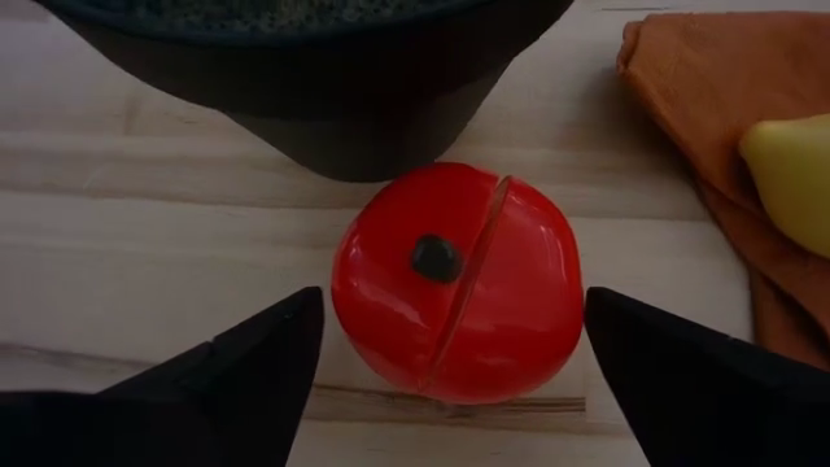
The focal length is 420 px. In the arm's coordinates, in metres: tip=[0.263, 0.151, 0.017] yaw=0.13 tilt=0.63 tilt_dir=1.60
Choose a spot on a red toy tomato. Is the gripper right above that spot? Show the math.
Red toy tomato: at (453, 299)
Spot straight below the gripper: (456, 311)
Offset right in the picture: about -0.005 m
Offset up in the picture: about 0.001 m
Picture right, in the arm's axes = (cos(yaw), sin(yaw)) = (cos(0.13), sin(0.13)) = (0.992, 0.130)
Picture up, in the arm's axes = (-sin(yaw), cos(yaw)) = (-0.130, 0.992)
Move = offset right * picture right + offset up * picture up = -0.005 * (0.992, 0.130) + 0.001 * (-0.130, 0.992) = (-0.005, 0.000) m
Goal = tip + move = (0.263, 0.151) + (-0.005, 0.000) = (0.258, 0.151) m
Length of the move = sqrt((-0.005)^2 + 0.000^2) = 0.005 m
Lined up (within 0.02 m)? 0.005 < 0.02, so yes
